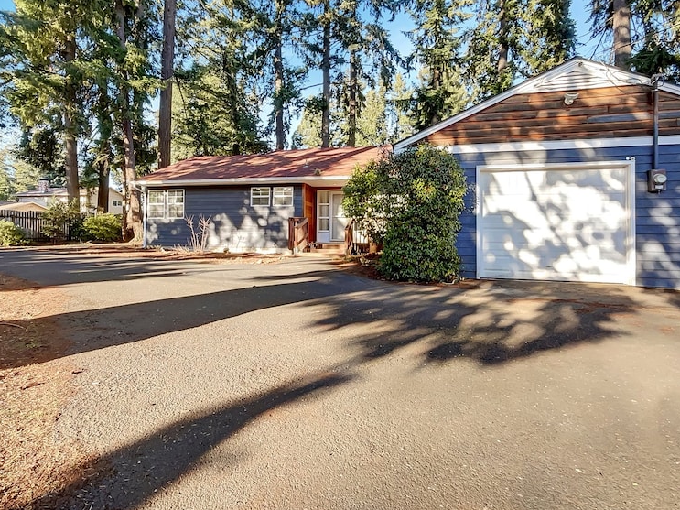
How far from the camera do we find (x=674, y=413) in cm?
287

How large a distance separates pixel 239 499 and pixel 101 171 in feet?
71.8

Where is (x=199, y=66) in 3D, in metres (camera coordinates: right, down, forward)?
(-6.32, -8.50, 16.04)

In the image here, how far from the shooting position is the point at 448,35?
15712 mm

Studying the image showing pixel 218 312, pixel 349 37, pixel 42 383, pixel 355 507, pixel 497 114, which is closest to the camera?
pixel 355 507

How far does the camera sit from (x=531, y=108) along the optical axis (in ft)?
24.6

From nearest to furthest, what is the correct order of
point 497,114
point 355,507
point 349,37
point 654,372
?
point 355,507
point 654,372
point 497,114
point 349,37

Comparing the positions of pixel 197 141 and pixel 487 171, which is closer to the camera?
pixel 487 171

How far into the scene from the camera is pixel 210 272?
821cm

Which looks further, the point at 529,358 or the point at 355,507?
the point at 529,358

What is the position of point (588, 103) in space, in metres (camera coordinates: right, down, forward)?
(4.60, -2.87, 7.28)

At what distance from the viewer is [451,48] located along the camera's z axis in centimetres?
1566

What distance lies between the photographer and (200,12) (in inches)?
684

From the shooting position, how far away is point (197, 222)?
44.1ft

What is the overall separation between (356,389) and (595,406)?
1.67 metres

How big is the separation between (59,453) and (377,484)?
1717 mm

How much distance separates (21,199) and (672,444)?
57.7m

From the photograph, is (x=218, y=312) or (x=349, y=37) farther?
(x=349, y=37)

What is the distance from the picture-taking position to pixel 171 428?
7.77ft

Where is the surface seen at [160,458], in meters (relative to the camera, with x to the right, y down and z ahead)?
(-0.99, 1.10, 2.10)

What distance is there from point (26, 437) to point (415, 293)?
17.4 ft

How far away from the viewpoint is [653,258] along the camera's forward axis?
283 inches

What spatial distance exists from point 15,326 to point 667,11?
1783cm
